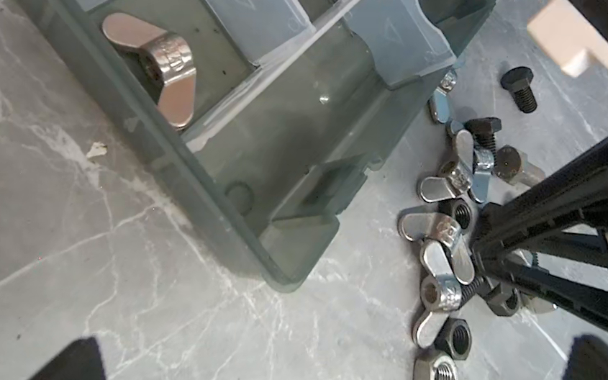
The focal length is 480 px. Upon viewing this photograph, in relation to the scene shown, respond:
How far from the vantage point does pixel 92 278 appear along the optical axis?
202mm

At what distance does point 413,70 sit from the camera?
0.907ft

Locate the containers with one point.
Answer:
[201, 204]

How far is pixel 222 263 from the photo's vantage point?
9.13 inches

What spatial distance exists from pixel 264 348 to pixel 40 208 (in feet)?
0.366

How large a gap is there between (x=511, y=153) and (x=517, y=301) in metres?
0.094

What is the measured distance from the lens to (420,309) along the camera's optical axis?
0.980 feet

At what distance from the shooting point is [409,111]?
0.815 feet

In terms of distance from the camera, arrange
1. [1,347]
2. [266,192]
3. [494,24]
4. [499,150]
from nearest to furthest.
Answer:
[1,347]
[266,192]
[499,150]
[494,24]

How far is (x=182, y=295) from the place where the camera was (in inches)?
8.72

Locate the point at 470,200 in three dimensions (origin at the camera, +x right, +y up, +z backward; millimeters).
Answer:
(112, -5, -326)

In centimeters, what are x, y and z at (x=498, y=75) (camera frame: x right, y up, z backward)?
(15.9, 8.7, -37.5)

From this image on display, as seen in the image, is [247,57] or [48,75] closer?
[48,75]

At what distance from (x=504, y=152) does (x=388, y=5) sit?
0.495 feet

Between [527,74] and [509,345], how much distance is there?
186mm

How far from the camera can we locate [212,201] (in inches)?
7.30

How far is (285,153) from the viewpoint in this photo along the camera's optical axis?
25.4 centimetres

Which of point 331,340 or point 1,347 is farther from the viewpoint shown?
point 331,340
